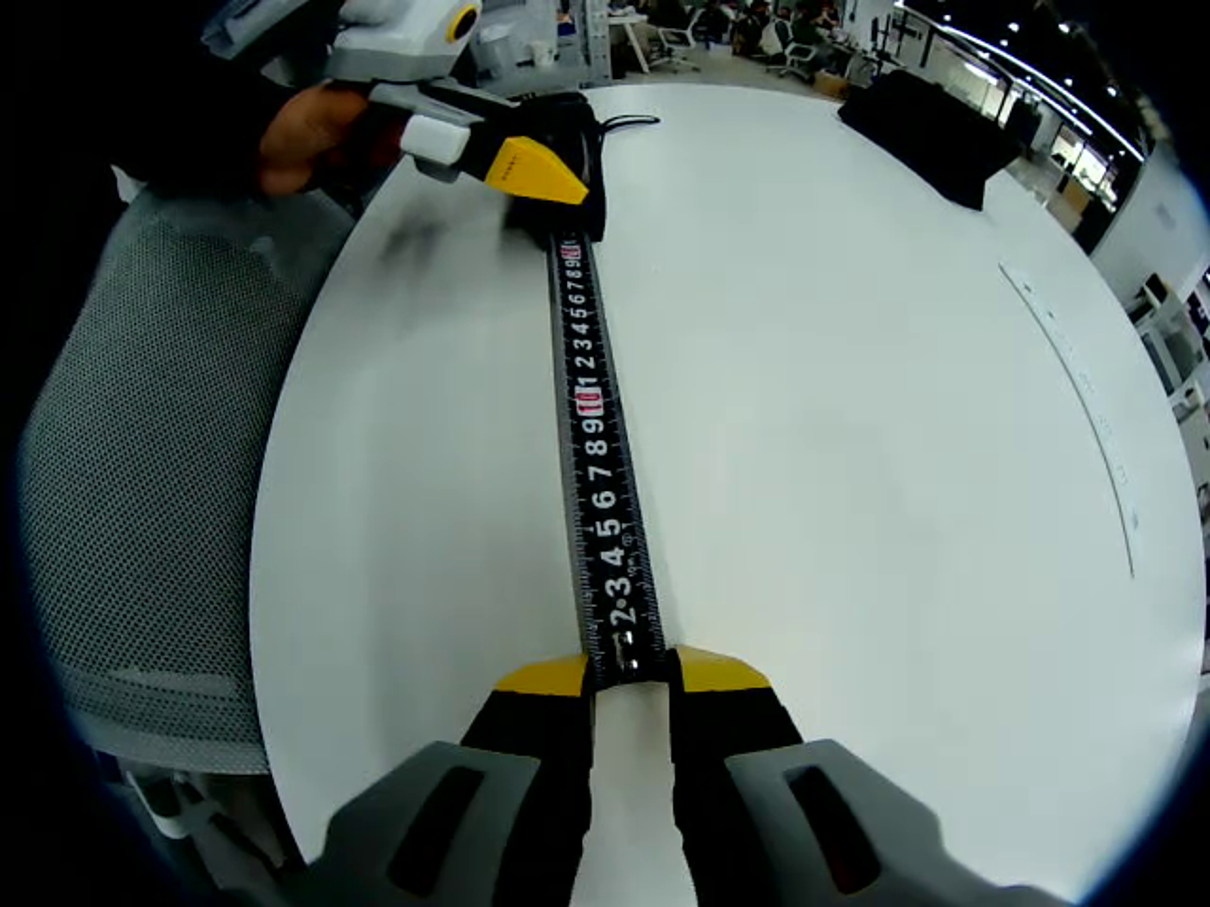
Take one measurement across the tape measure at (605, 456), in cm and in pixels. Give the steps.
Real span ~ 2.2 cm
Edge pixels: (564, 464), (628, 453)
Apparent span = sqrt((628 - 564)**2 + (464 - 453)**2) = 65 px
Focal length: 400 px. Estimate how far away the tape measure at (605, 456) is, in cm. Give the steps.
Depth = focal length * real span / apparent span = 400 * 2.2 / 65 = 13.5 cm
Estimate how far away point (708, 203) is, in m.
0.222
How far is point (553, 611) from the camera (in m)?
0.132
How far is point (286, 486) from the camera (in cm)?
16.0
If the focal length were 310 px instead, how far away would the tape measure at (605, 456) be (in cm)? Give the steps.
Depth = focal length * real span / apparent span = 310 * 2.2 / 65 = 10.5 cm
